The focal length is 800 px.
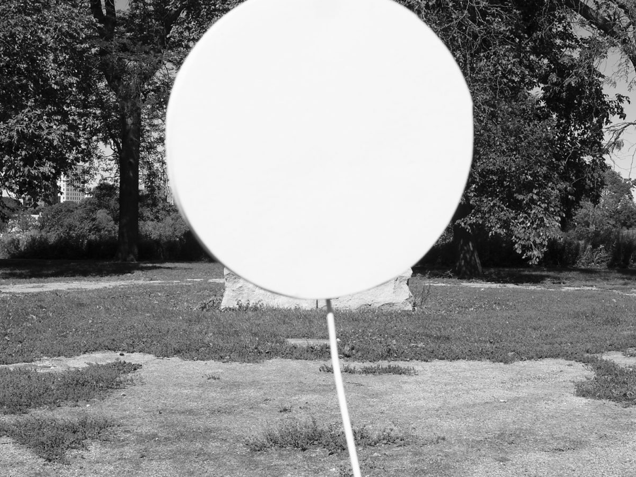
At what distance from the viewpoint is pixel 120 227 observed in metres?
28.4

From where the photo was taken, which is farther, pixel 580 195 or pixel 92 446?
pixel 580 195

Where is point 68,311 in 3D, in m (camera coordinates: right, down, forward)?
(-3.65, 1.06, 11.65)

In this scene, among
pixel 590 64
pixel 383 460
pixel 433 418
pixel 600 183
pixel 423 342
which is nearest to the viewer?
pixel 383 460

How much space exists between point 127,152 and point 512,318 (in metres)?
18.9

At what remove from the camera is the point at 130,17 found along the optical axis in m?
27.3

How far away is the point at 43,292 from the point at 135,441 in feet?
36.4

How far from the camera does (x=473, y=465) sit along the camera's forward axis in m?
4.61

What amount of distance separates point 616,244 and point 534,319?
20.6m

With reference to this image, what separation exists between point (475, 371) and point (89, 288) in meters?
10.8

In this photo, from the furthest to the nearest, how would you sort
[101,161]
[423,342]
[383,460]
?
[101,161] → [423,342] → [383,460]

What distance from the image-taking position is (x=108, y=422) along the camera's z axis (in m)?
5.33

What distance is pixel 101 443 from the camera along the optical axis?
4.95 metres

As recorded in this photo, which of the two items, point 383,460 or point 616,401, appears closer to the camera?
point 383,460

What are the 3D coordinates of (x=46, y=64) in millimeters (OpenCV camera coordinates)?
(-6578, -4210, 19027)

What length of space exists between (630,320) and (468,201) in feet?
27.8

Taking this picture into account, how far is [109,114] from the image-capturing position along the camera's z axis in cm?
2240

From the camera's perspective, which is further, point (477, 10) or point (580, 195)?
point (580, 195)

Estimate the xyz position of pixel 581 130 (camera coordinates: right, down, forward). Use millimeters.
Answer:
(7741, -3167, 23300)

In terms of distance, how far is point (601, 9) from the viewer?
19.2m

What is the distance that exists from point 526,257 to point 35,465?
16.0m

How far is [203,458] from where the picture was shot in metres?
4.71

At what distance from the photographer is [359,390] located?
6.44 meters
